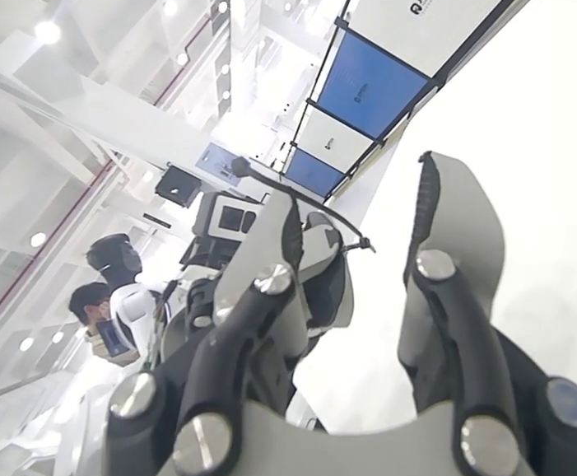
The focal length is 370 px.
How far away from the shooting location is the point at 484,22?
187.7 cm

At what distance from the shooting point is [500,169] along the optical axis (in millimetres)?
296

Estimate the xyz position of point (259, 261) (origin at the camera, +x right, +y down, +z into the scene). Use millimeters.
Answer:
(-6, 6, 108)

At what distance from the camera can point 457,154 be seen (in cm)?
40.4

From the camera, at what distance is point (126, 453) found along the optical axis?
0.080 meters

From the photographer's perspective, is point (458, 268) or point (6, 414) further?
point (6, 414)

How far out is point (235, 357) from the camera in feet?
0.270

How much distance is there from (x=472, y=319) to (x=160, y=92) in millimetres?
5328

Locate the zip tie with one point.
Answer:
(317,202)

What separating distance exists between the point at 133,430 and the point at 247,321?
0.025 meters

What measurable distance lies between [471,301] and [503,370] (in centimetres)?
1.5

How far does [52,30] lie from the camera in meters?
3.313

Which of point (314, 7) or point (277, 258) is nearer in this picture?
point (277, 258)

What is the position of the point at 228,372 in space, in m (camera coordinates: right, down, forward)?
(-0.010, 0.025, 0.080)

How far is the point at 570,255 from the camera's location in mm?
187

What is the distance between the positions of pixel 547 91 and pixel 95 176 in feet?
16.945

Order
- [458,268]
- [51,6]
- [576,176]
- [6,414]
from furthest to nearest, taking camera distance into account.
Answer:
[6,414] → [51,6] → [576,176] → [458,268]

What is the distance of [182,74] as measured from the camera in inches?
191.10
